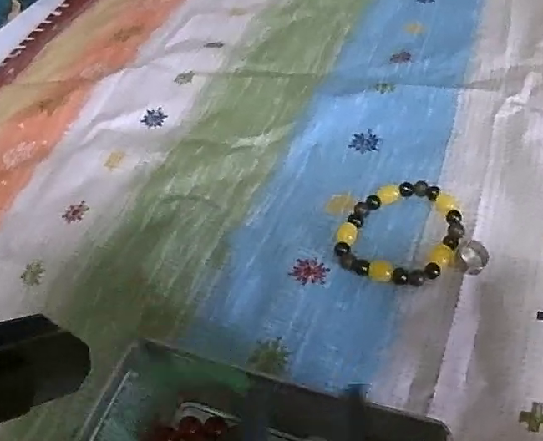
Q1. Compare the point at (302, 101) with the point at (124, 253): which one is closer to the camera?
A1. The point at (124, 253) is closer to the camera.

Q2. Compare the point at (343, 334) with the point at (44, 218): which one is closer to the camera?
A2. The point at (343, 334) is closer to the camera.

Q3. Compare the point at (287, 324) with the point at (298, 155): which one is closer to the camera?
A3. The point at (287, 324) is closer to the camera.

Q4. Along the viewing direction, how far away is the point at (411, 210), in centimetres?
A4. The camera is 31.4 cm from the point at (411, 210).

Q5. I'd like to know the distance between the point at (302, 101) and the point at (124, 253). Report lengths in centimetres.
A5. That's roughly 18.3 cm.

Q6. Between the point at (44, 218) and the point at (343, 334), how far is it, in centimetres?
A6. Estimated: 25.1 cm.

